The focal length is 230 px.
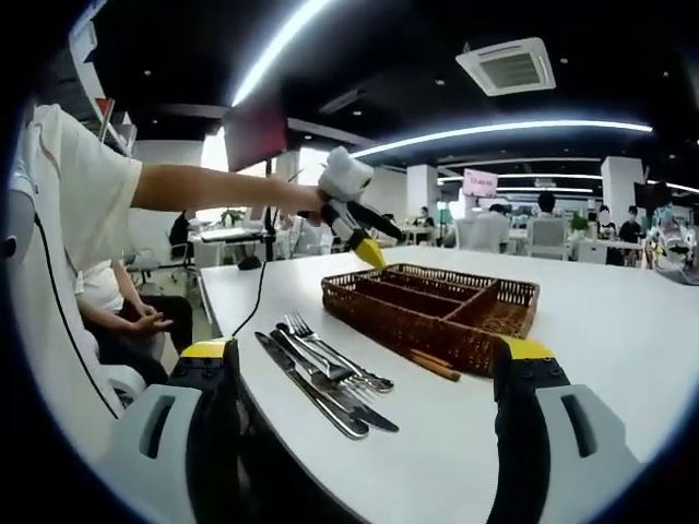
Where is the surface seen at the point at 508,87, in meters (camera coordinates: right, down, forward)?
(1.633, -1.736, 1.767)

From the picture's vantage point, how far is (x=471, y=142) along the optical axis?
13.824ft

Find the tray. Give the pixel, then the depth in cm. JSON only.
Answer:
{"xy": [415, 323], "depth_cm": 26.7}

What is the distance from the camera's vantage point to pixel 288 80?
2.606 metres

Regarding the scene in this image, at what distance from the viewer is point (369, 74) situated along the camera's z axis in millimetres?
2493

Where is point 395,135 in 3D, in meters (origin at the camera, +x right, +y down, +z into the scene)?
(0.703, -2.266, 4.523)

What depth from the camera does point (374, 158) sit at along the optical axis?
18.886ft

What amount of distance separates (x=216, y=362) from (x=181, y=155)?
190.19 inches

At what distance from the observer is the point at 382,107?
133.74 inches

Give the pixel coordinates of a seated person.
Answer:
(122, 308)

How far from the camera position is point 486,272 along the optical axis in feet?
2.180

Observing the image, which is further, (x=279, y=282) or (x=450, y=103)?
(x=450, y=103)

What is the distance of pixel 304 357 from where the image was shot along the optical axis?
24.6 cm

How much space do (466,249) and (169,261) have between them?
4.410m

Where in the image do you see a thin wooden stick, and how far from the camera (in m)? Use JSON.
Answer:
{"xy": [422, 364], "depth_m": 0.231}

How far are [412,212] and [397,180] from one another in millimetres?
1026

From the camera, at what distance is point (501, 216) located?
6.805 ft

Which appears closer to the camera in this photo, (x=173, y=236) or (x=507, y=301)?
(x=507, y=301)

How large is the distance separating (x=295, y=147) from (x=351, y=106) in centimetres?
176.9

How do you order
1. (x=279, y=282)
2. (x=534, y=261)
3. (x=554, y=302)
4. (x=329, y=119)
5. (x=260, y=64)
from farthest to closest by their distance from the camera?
(x=329, y=119), (x=260, y=64), (x=534, y=261), (x=279, y=282), (x=554, y=302)
